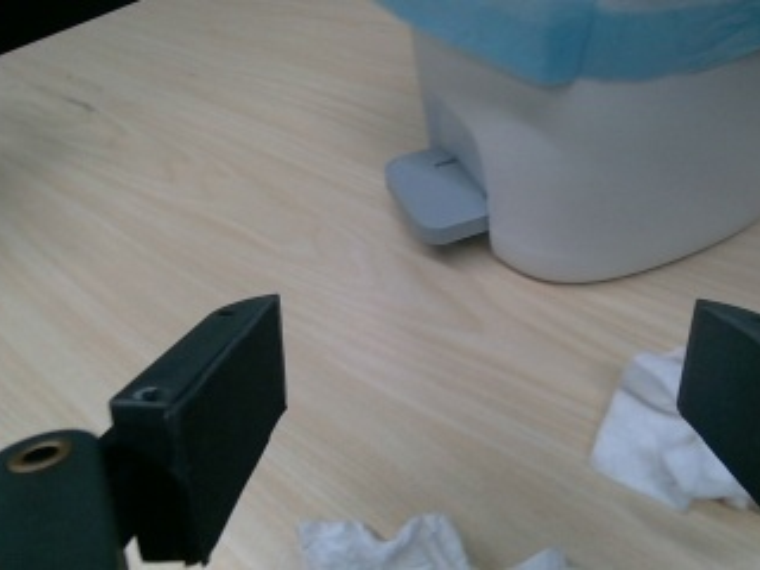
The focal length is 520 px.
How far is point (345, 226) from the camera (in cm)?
29.5
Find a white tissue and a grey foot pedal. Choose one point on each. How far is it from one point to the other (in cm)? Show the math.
White tissue: at (654, 457), depth ≈ 18.5 cm
Grey foot pedal: at (438, 193), depth ≈ 25.9 cm
Gap across the image ≈ 13.2 cm
Depth gap = 25.9 - 18.5 = 7.4 cm
Straight-line distance = sqrt(gap across the image^2 + depth gap^2) = sqrt(13.2^2 + 7.4^2) = 15.1 cm
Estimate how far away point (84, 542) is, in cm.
4.7
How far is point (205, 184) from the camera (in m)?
0.335
